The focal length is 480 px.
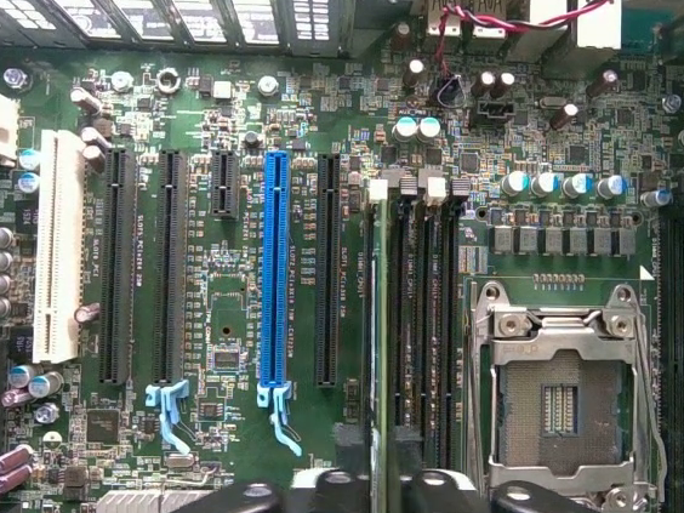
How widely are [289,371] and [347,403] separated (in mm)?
27

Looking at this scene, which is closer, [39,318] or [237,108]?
[39,318]

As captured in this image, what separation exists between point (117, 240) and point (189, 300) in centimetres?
3.5

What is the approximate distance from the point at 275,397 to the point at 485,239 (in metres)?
0.104

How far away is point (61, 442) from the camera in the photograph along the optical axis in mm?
187

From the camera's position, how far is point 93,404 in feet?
0.617

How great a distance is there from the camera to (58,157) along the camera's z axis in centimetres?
18.0

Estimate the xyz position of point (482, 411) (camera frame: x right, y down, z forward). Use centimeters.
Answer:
(5.7, 6.3, 19.0)

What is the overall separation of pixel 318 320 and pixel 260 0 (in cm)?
11.6

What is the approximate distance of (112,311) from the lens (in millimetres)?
183

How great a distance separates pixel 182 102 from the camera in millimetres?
195

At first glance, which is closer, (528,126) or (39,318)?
(39,318)

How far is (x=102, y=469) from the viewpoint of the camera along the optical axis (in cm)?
18.7

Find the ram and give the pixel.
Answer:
(385, 331)

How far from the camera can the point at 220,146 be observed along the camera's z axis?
7.67 inches

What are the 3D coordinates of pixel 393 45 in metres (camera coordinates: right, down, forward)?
(0.021, -0.087, 0.196)

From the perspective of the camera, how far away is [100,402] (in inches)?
7.41
